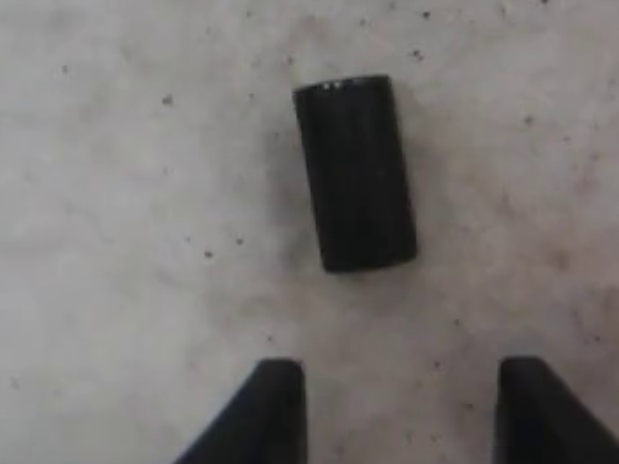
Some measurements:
> How far back from the lens is the short black sleeve at [353, 173]?
[A] 315 mm [B] 69 mm [C] 672 mm [D] 148 mm
D
> Tell me how far into the scene the point at [46, 461] sits, measured from the camera.
[A] 171 mm [B] 304 mm
A
> Looking at this photo, what's the depth of the point at [274, 187]?
[A] 163 mm [B] 106 mm
A
